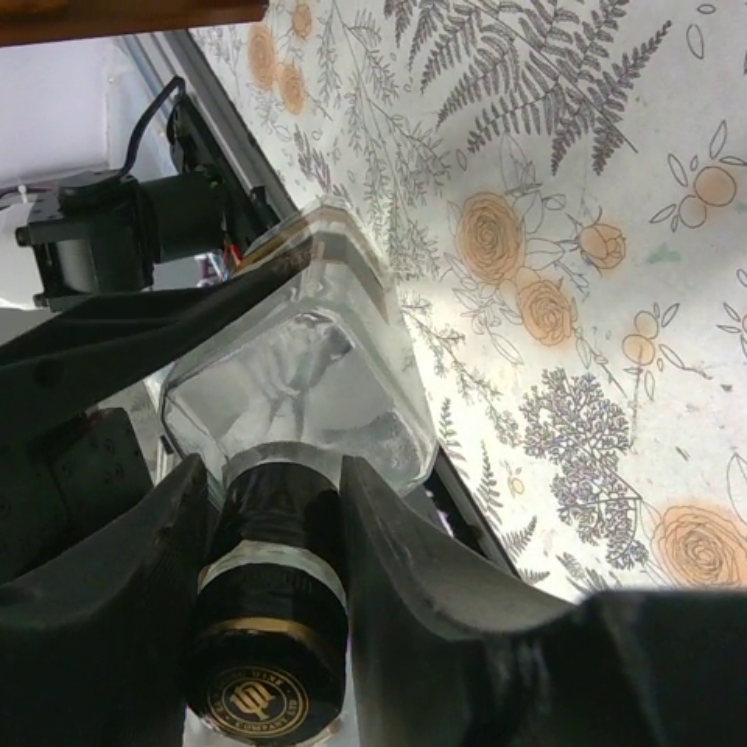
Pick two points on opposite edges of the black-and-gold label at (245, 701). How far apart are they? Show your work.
Real size ≈ 1.5 cm
Edges: (209, 701), (307, 701)
Apparent size = 307 − 209 = 98 px
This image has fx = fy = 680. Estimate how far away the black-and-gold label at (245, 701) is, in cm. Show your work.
Depth = focal length × real size / apparent size = 680 × 1.5 / 98 = 10.4 cm
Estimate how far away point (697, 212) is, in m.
0.205
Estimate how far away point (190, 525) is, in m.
0.113
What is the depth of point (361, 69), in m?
0.331
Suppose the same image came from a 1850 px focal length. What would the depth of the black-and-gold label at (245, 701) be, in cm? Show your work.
Depth = focal length × real size / apparent size = 1850 × 1.5 / 98 = 28.3 cm
